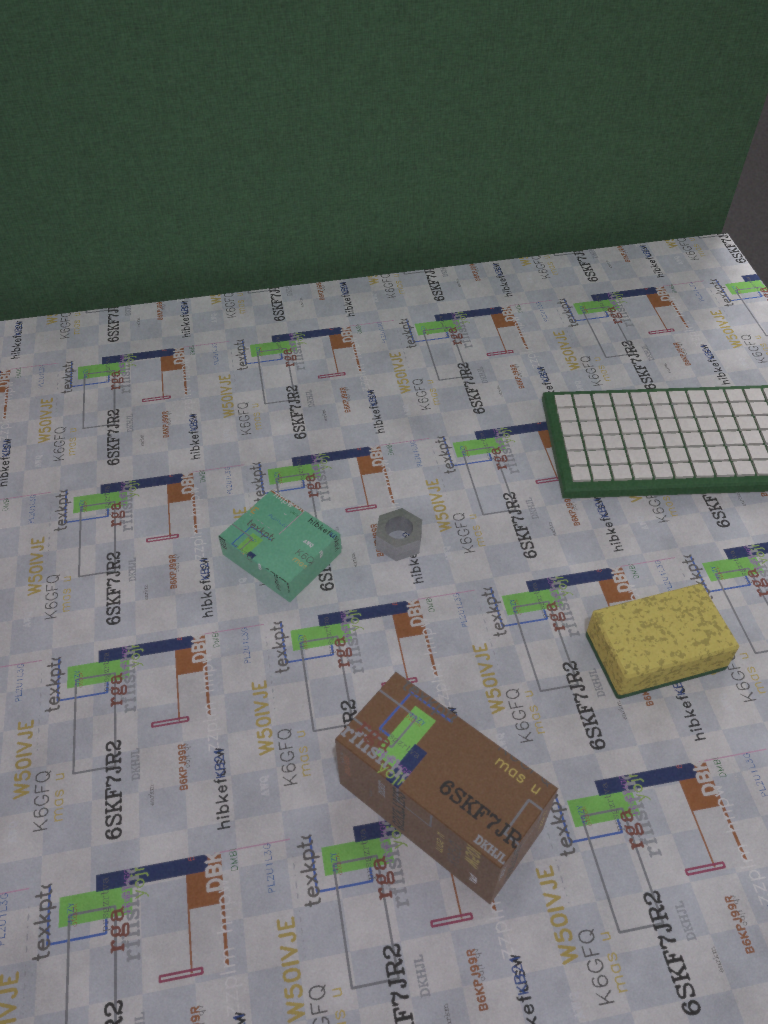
the box near <280, 544> camera distance (inches):
30.3
the nut near <399, 524> depth (from camera) (inches):
31.8
depth at the sponge near <660, 640> (inches):
27.5
pixel <170, 492> camera range (inches):
33.2
depth reading for pixel <737, 274> (inches):
41.0
pixel <732, 897> range from camera (inches):
24.2
which farther pixel <457, 779> or pixel <301, 421>:
pixel <301, 421>
